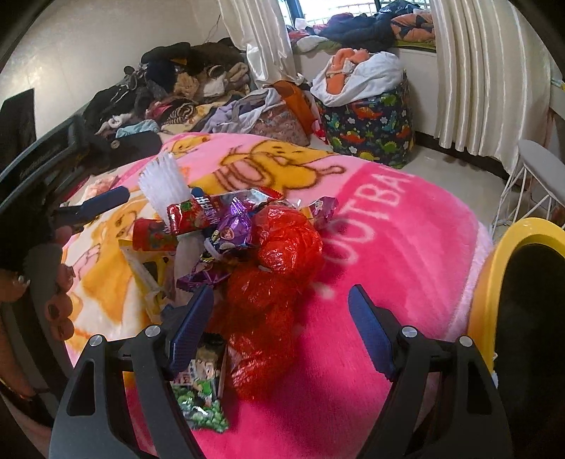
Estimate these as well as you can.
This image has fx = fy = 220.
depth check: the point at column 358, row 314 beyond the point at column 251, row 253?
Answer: No
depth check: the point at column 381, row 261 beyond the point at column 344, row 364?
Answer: Yes
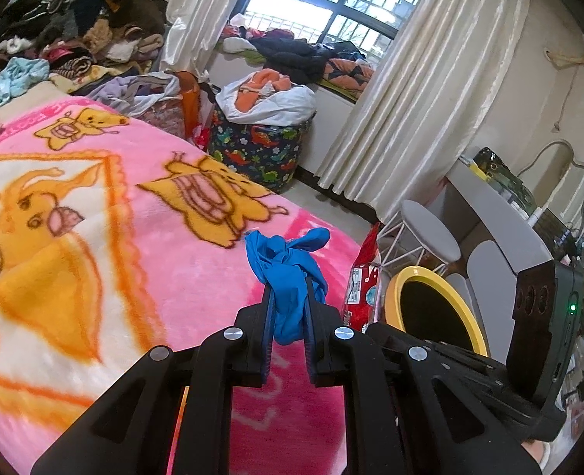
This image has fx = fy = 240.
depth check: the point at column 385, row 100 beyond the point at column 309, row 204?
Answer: No
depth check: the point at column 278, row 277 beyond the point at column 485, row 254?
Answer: No
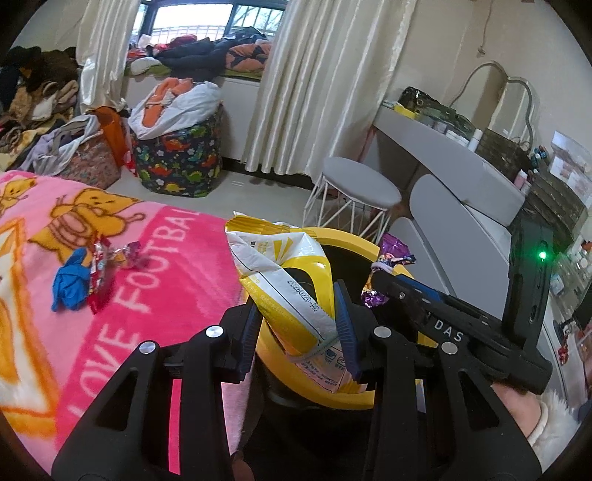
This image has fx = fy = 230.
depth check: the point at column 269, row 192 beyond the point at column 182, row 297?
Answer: Yes
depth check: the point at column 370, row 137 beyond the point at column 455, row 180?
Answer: Yes
